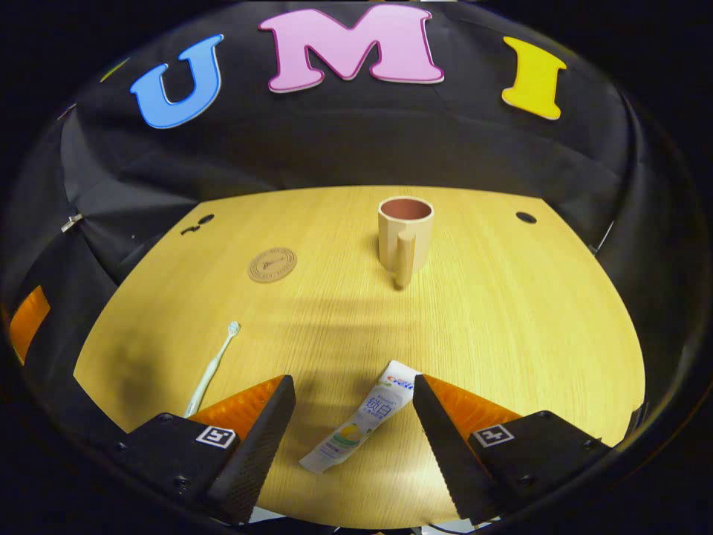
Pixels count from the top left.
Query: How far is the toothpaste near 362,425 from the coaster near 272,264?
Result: 0.33 m.
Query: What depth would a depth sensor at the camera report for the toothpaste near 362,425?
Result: 0.19 m.
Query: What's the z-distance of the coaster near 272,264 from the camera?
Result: 0.41 m.
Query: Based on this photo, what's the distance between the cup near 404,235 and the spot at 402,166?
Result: 0.37 m.
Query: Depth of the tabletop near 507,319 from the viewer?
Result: 0.28 m.
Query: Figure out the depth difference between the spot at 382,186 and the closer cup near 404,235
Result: 0.34 m.
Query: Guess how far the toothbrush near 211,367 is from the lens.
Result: 0.24 m.
